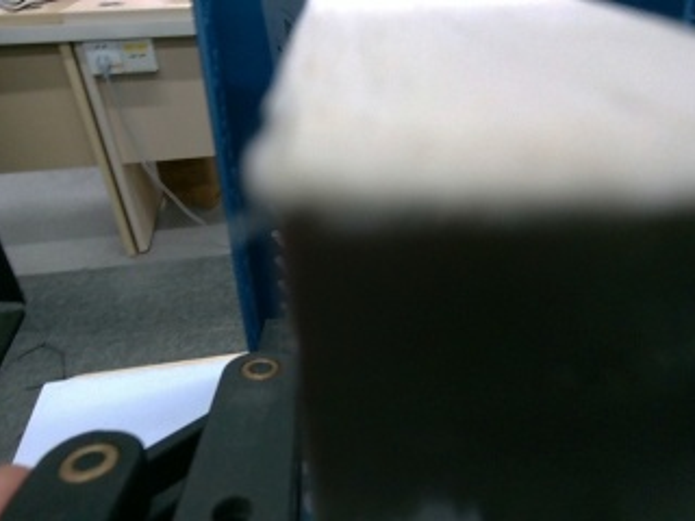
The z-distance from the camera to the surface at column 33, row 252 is 1.61 meters.
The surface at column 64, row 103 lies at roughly 1.27 meters from the camera.
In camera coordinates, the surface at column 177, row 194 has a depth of 1.78 meters.
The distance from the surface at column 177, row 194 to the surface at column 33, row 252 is 0.53 meters.
